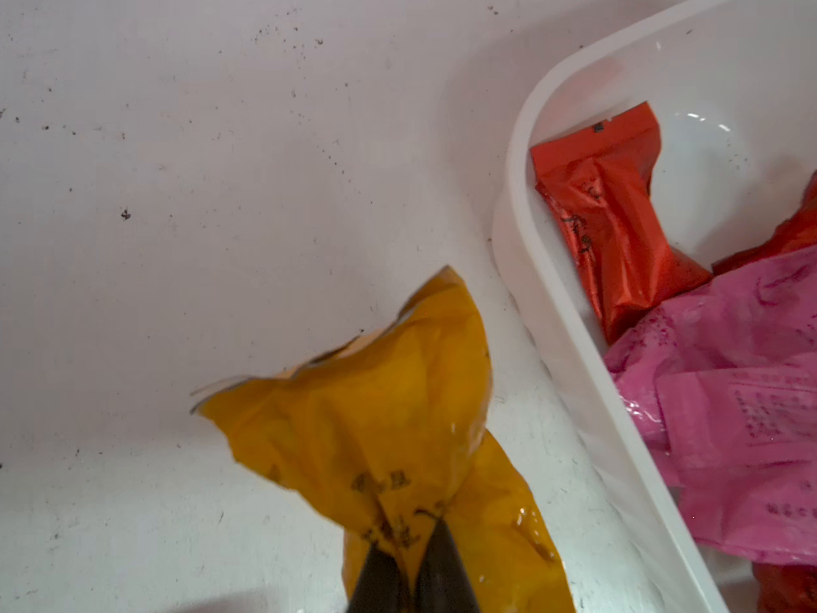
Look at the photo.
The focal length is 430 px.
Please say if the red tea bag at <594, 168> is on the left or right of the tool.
right
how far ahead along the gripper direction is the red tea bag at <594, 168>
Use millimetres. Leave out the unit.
117
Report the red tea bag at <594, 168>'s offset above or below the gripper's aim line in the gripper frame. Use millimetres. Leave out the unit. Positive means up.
52
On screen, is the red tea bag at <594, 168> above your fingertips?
yes
